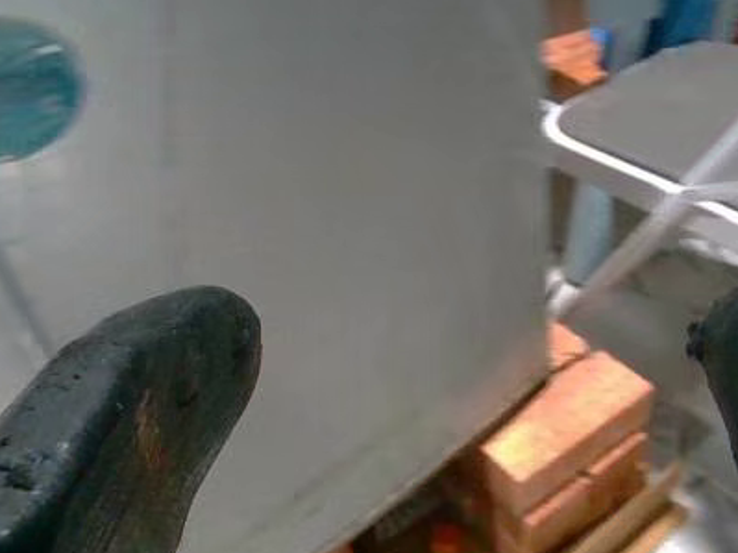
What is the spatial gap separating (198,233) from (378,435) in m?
0.295

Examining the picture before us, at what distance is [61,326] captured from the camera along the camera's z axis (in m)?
0.449

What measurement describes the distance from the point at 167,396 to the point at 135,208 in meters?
0.387

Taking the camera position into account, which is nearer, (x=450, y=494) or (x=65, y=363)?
(x=65, y=363)

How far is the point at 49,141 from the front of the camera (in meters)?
0.401

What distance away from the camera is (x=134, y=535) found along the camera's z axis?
0.235 feet

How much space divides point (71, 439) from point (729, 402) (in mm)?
77

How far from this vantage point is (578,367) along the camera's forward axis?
87.7cm

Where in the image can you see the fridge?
(285, 119)

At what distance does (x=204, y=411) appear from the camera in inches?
3.51

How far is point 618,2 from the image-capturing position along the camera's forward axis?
3.224ft

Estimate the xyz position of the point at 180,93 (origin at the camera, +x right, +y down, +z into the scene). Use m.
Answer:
(-0.106, -0.104, 0.433)

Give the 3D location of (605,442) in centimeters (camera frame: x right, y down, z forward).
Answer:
(26.6, 18.6, 83.1)

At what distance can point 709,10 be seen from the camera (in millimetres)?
1013

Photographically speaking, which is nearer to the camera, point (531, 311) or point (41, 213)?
point (41, 213)

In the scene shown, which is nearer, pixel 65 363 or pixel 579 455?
pixel 65 363

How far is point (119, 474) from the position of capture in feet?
0.224

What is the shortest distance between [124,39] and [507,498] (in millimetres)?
609
